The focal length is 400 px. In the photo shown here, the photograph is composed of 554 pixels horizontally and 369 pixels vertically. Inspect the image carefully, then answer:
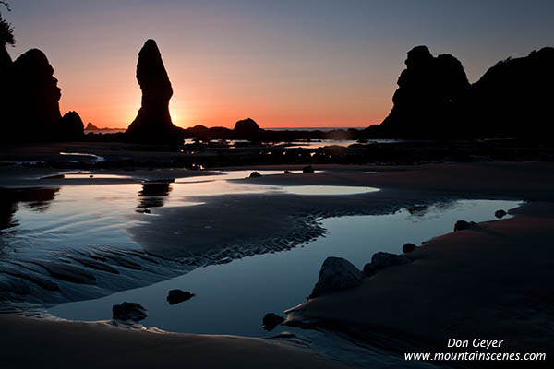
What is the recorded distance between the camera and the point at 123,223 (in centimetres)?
938

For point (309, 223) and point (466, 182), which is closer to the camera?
point (309, 223)

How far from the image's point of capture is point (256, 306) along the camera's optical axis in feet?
17.5

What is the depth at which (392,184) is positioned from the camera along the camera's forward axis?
58.1 feet

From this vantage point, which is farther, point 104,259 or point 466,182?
point 466,182

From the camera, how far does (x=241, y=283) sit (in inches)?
246

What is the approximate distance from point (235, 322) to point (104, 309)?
174cm

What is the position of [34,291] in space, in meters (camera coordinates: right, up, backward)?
(-3.26, -1.43, -5.37)

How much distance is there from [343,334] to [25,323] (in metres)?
3.40

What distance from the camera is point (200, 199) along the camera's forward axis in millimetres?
13602

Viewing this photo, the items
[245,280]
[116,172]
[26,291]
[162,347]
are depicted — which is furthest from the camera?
[116,172]

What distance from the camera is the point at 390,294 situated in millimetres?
5078

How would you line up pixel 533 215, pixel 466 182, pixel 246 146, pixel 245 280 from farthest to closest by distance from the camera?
pixel 246 146 → pixel 466 182 → pixel 533 215 → pixel 245 280

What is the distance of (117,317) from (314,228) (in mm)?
5872

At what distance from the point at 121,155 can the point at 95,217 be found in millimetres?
36916

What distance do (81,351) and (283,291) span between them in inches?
117

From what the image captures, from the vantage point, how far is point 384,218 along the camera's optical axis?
37.4ft

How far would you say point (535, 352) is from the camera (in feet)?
11.8

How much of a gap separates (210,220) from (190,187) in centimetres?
787

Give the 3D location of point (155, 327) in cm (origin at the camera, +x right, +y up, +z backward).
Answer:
(-141, -165, -462)

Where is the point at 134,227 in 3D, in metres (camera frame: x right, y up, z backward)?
(-3.21, -0.97, -9.00)

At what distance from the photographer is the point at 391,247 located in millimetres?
8336
